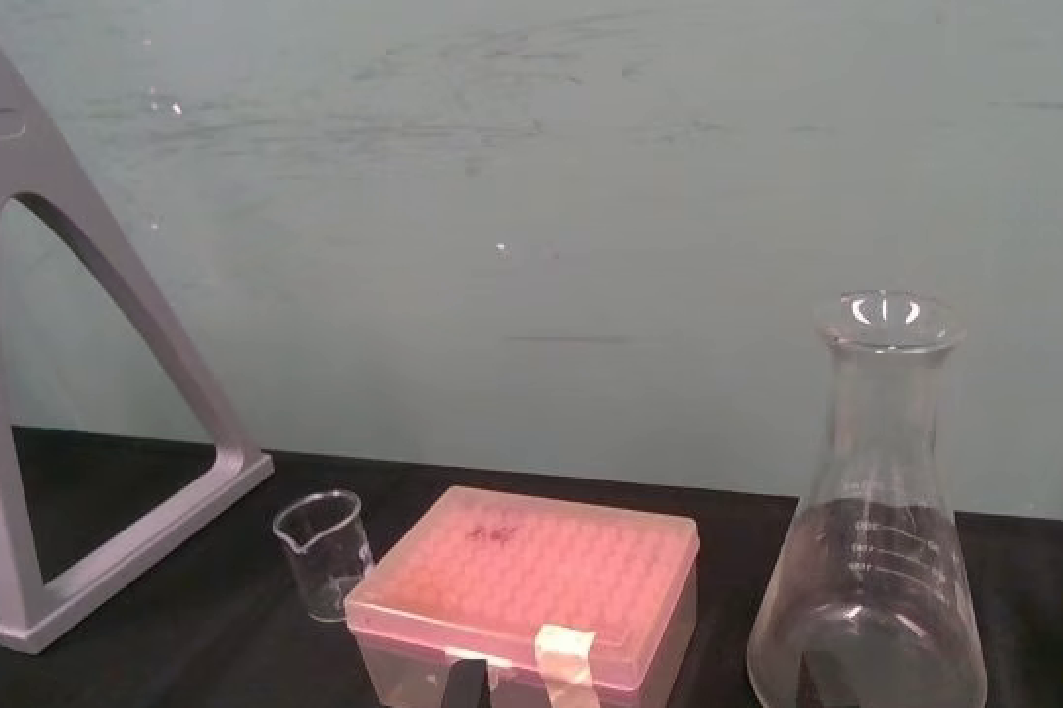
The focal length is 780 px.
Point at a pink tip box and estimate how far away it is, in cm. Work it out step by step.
Position in the image: (571, 595)
Edge pixels: (372, 568), (685, 650)
Span in the image = sqrt((685 - 372)^2 + (650 - 568)^2) = 324 px
Actual span: about 12.4 cm
Distance = focal length * actual span / span in the image = 780 * 12.4 / 324 = 29.9 cm
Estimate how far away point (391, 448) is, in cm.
84.0
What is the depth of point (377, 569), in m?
0.30
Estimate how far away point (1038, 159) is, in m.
0.52
